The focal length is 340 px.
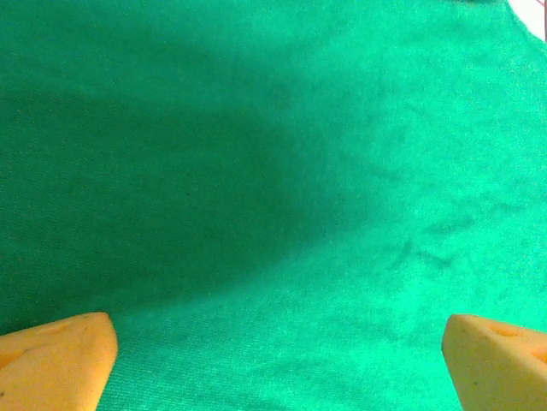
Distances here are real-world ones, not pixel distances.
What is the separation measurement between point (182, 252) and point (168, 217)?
1.2 cm

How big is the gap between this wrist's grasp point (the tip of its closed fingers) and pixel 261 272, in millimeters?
26

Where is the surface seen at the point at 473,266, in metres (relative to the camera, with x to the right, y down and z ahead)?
(0.102, 0.030, 0.169)

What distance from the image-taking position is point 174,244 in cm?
10.4

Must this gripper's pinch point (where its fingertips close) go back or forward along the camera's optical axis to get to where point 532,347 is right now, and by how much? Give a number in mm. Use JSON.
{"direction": "back", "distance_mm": 22}

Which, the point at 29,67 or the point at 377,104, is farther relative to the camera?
the point at 377,104

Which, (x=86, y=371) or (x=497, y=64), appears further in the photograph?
(x=497, y=64)

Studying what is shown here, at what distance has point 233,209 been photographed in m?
0.113

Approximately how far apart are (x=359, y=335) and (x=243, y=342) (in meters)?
0.050

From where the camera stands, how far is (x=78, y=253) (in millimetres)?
92

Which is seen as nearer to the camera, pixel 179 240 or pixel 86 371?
pixel 86 371

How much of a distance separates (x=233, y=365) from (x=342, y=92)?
110 mm

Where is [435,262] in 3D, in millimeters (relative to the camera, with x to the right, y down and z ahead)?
(76, 25, 156)

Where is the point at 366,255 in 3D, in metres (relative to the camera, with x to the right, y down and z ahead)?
(0.039, 0.020, 0.139)

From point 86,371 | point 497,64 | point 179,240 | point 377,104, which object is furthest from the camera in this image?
point 497,64

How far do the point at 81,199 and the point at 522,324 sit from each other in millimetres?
226

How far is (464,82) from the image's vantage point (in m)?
0.177

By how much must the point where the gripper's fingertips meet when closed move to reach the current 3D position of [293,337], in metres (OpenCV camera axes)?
(0.006, 0.012, 0.027)

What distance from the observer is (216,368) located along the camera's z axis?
0.107 metres

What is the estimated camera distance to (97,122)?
0.314 ft

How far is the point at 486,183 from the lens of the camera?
18.0 centimetres

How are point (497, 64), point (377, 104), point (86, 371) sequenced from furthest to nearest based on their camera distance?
1. point (497, 64)
2. point (377, 104)
3. point (86, 371)

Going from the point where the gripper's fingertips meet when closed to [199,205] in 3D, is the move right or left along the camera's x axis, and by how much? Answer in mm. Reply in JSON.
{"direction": "left", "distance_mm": 24}

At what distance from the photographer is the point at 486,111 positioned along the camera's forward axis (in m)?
0.184

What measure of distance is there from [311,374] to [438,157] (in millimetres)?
115

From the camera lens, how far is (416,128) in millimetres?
157

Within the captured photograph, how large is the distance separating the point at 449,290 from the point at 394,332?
0.039 meters
